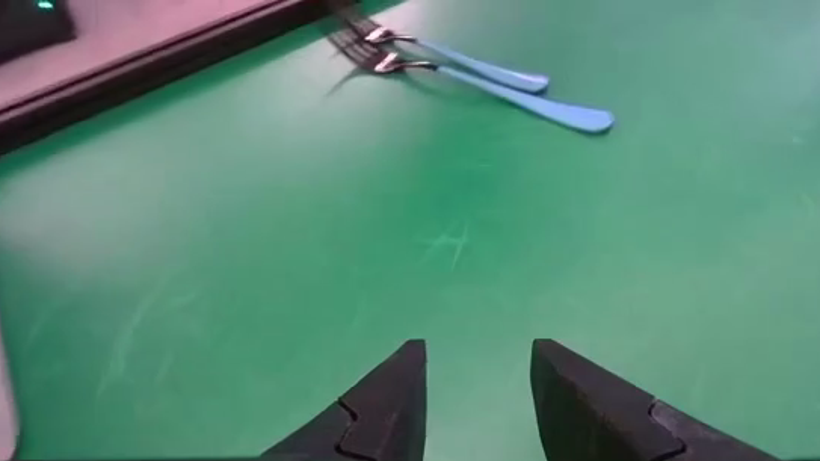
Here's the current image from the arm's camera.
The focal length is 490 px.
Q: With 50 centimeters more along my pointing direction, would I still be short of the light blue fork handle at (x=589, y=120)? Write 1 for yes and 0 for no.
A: 0
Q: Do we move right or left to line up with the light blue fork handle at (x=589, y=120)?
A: right
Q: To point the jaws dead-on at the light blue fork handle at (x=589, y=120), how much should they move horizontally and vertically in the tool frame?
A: right: 7.9 centimeters / up: 4.4 centimeters
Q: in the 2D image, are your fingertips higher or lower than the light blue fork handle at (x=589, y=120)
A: lower
